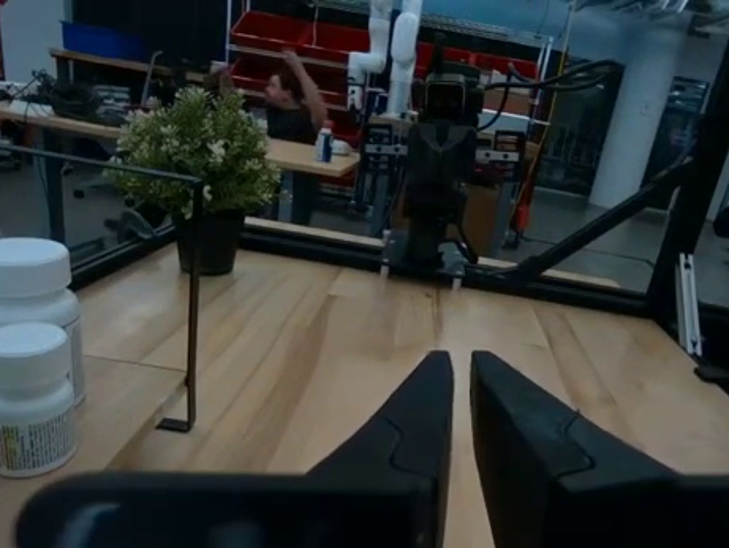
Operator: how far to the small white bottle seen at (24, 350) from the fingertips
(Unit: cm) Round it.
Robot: About 22 cm
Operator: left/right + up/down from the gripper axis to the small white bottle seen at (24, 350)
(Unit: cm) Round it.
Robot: Left: 19 cm, down: 5 cm
